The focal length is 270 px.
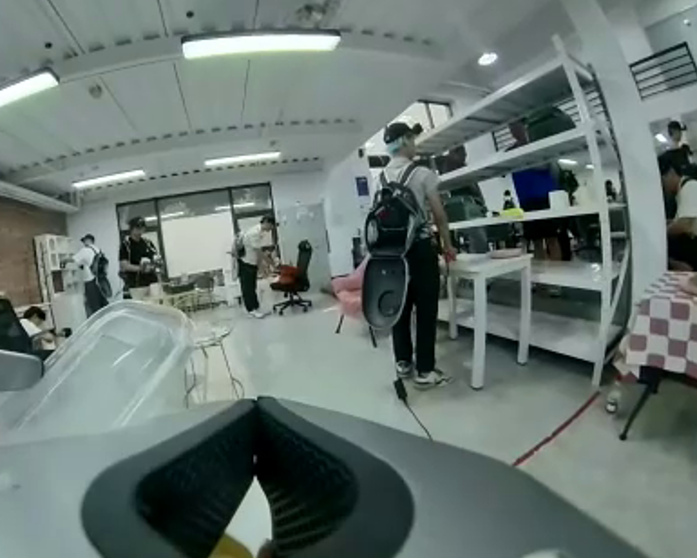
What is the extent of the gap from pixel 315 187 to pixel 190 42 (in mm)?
3991

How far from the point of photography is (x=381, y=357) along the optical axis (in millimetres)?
2316

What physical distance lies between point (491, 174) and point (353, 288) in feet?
5.57

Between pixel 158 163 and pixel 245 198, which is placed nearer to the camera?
pixel 158 163

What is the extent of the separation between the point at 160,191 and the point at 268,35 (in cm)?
388.5

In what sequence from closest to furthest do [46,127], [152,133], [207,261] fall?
[46,127] → [152,133] → [207,261]

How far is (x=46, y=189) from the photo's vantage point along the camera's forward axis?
2.65 m

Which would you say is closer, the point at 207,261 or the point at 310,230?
the point at 207,261

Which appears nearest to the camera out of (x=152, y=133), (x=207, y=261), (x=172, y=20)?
(x=172, y=20)

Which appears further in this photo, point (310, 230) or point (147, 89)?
point (310, 230)

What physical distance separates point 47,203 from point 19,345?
360.4 cm

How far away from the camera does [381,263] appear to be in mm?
1787

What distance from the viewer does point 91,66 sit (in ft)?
3.60

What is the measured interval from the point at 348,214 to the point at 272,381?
4.12m

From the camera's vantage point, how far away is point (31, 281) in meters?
2.39

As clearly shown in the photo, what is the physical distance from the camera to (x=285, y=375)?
2.08 m

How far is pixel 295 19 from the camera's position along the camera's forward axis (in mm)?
1692

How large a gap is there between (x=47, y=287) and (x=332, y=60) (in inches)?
204.65

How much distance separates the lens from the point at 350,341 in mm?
2719

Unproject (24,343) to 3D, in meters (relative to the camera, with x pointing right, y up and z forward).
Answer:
(-2.149, -0.519, 0.999)

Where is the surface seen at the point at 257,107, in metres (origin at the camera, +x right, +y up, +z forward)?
(-1.022, 2.173, 2.937)

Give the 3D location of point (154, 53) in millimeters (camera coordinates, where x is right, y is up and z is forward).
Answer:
(-1335, 1756, 1322)

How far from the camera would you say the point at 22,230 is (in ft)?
7.34
